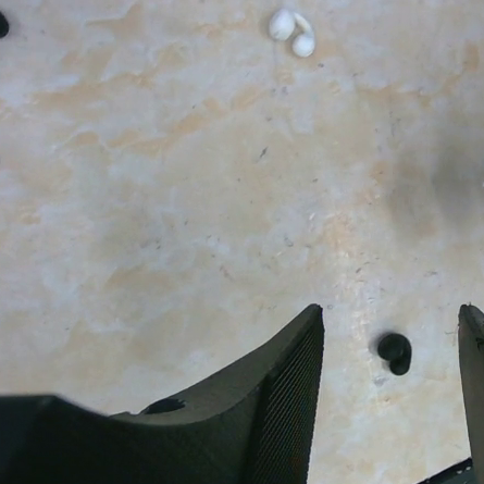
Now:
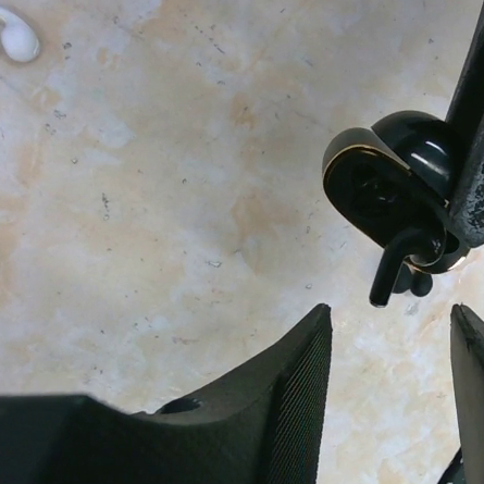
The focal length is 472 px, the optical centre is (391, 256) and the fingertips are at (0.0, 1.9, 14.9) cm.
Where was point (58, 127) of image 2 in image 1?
[277, 96]
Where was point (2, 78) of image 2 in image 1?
[274, 51]
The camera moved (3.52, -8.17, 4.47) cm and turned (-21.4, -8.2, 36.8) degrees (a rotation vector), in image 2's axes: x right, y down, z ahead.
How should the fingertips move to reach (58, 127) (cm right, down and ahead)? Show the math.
Match in image 1: (277, 96)
Lens distortion: small
Without the rotation = (277, 96) rotated by (21.4, 8.2, -36.8) degrees = (187, -10)
Shift in y = -10 - 127 = -137 px
Pixels from centre = -10 - 256 = -266 px
Depth = (focal length * move down - pixels from centre * move ahead) / shift = (472 * (-8.17) - (-266) * 4.47) / (-137) = (-3856.24 - (-1189.02)) / (-137) = -2667.22 / (-137) = 19.5 cm
Right of the camera ~ -14.0 cm
Down from the camera ~ -5.4 cm
From the fingertips = (right, down, depth) - fingertips = (-14.0, -5.4, 19.5) - (0.0, 1.9, 14.9) = (-14.0, -7.3, 4.6) cm
Between the fingers? no
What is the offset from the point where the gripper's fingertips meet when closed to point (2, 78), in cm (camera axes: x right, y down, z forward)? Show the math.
Match in image 1: (274, 51)
Lens distortion: small
Without the rotation = (274, 51) rotated by (21.4, 8.2, -36.8) degrees = (145, -55)
Shift in x = 145 - 2 = 143 px
Pixels from centre = 145 - 391 = -246 px
Depth = (focal length * move right - pixels from centre * move ahead) / shift = (472 * 3.52 - (-246) * 4.47) / 143 = (1661.44 - (-1099.62)) / 143 = 2761.06 / 143 = 19.3 cm
Right of the camera ~ -16.2 cm
Down from the camera ~ -7.4 cm
From the fingertips = (right, down, depth) - fingertips = (-16.2, -7.4, 19.3) - (0.0, 1.9, 14.9) = (-16.2, -9.3, 4.4) cm
Between the fingers? no
